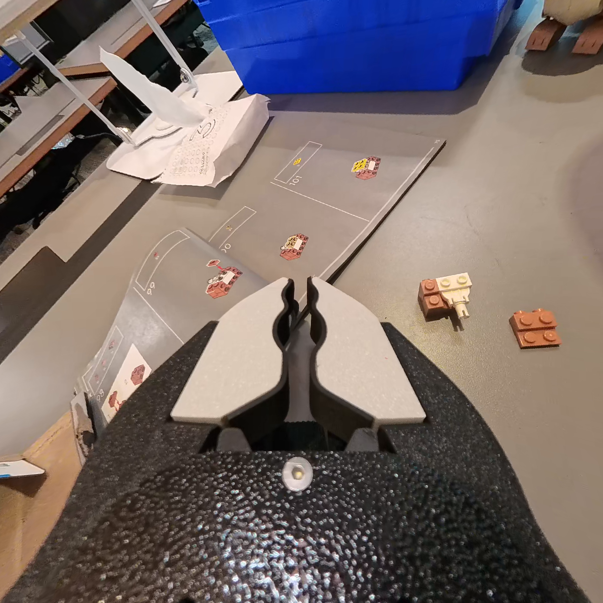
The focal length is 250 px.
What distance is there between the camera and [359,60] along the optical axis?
23.8 centimetres

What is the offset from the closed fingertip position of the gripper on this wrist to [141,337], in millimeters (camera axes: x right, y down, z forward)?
(-115, 37, 39)

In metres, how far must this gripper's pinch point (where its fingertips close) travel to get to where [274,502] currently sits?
0.108

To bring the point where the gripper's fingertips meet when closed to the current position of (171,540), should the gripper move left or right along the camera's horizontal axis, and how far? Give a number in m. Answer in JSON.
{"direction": "left", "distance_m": 0.020}

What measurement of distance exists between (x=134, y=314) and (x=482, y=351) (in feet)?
0.753

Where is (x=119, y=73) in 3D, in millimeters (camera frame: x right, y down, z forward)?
(-204, -256, 284)

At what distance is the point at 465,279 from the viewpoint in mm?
135

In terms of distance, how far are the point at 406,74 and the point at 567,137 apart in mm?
139

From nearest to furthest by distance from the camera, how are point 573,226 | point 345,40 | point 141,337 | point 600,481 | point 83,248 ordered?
point 600,481
point 573,226
point 141,337
point 345,40
point 83,248

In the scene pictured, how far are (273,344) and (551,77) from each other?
298mm

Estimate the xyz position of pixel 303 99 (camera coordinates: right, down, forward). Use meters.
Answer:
(0.003, -0.236, 0.296)

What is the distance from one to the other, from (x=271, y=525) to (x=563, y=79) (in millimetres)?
324

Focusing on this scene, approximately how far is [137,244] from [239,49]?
251 mm

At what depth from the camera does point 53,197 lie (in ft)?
4.817

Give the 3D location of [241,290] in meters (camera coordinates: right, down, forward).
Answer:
(-0.037, -0.007, 0.155)

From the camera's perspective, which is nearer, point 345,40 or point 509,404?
point 509,404

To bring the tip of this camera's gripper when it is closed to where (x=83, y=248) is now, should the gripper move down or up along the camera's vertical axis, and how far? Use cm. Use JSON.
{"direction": "up", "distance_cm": 5.5}

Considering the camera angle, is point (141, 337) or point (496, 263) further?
point (141, 337)

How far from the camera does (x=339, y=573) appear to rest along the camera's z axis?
38 millimetres

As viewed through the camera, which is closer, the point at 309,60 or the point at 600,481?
the point at 600,481

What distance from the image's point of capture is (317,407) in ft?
0.237

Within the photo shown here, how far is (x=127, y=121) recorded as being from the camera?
1.569 metres

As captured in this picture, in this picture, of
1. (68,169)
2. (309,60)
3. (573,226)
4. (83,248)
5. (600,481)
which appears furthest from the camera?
(68,169)

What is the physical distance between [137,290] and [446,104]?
11.81 inches

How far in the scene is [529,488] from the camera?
107mm

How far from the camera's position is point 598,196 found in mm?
147

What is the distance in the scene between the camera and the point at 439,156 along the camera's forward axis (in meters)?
0.198
